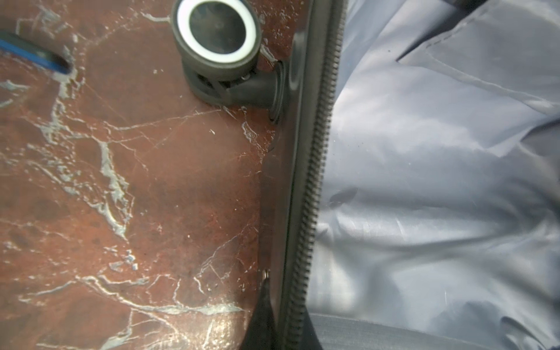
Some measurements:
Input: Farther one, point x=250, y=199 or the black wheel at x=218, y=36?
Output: Point x=250, y=199
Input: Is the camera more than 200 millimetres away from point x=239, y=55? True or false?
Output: False
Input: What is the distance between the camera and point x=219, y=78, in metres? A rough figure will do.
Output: Roughly 0.13 metres
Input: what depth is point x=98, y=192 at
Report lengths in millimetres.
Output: Roughly 140 millimetres
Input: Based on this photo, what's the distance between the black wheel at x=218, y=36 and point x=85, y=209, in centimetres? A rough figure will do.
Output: Roughly 14 centimetres
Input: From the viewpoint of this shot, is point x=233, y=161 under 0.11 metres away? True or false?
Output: False
